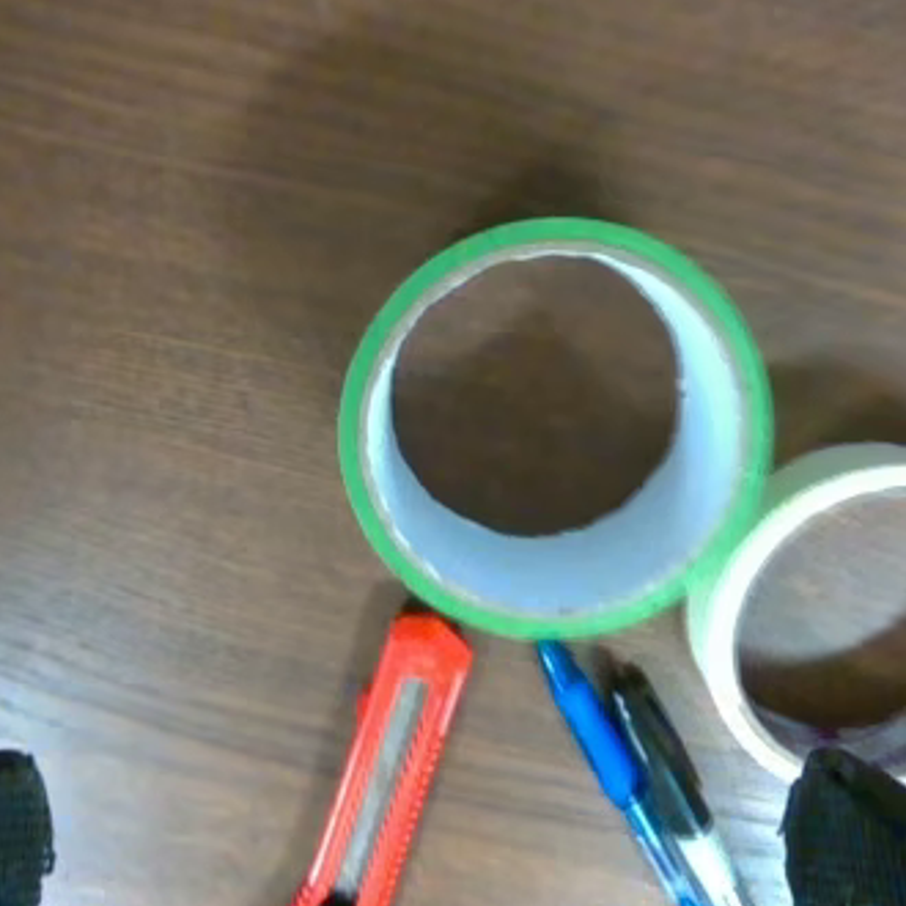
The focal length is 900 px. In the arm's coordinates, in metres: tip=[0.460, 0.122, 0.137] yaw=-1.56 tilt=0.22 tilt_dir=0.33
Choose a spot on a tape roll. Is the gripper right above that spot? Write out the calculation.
Tape roll: pixel (561, 586)
Spot straight below the gripper: (461, 467)
Offset right in the image ≈ 0.025 m
Offset up in the image ≈ -0.020 m
Image right, in the arm's axes = (cos(yaw), sin(yaw)) = (cos(-1.56), sin(-1.56)) = (0.011, -1.000)
Image up, in the arm's axes = (-sin(yaw), cos(yaw)) = (1.000, 0.011)
Move = offset right × image right + offset up × image up = 0.025 × (0.011, -1.000) + (-0.020) × (1.000, 0.011) = (-0.020, -0.025) m
Target = tip + move = (0.460, 0.122) + (-0.020, -0.025) = (0.440, 0.097) m
Length of the move = √((-0.020)² + (-0.025)²) = 0.032 m
Lined up (within 0.02 m)? 0.032 ≥ 0.02, so no
